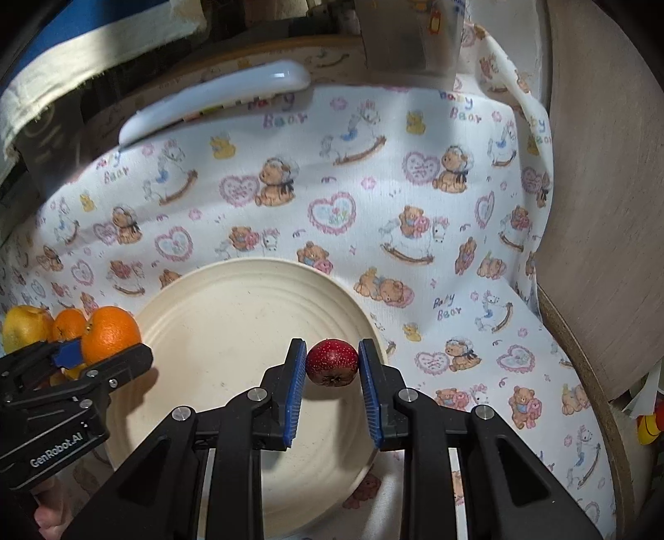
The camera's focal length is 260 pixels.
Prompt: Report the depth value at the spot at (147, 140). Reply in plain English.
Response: Measured from the camera, the spot at (147, 140) is 11.9 cm away.

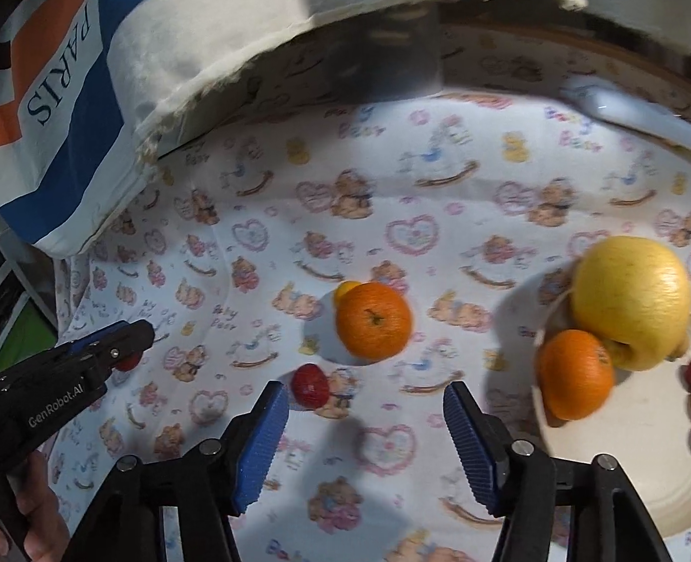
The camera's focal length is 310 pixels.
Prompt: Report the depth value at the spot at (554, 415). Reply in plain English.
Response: Measured from the camera, the spot at (554, 415) is 13.1 cm away.

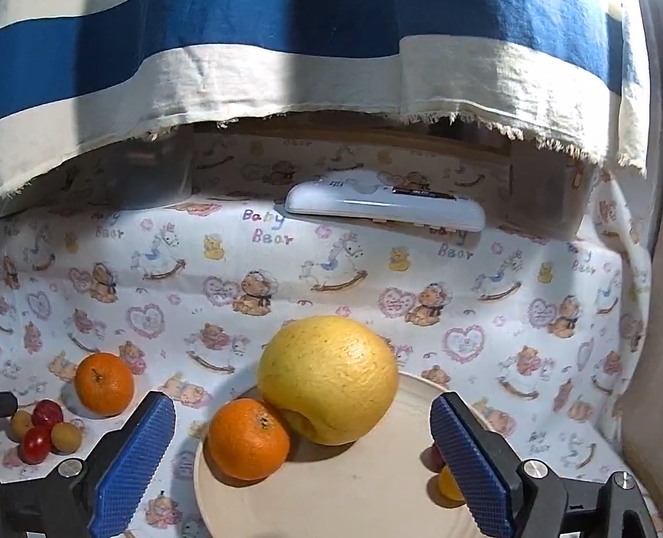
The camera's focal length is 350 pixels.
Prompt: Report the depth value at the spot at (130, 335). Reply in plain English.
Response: Measured from the camera, the spot at (130, 335) is 26.4 cm away.

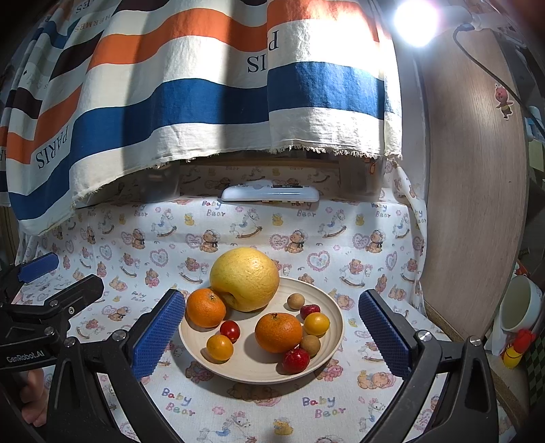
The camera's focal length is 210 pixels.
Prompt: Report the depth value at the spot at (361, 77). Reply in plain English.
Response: Measured from the camera, the spot at (361, 77) is 19.4 cm away.

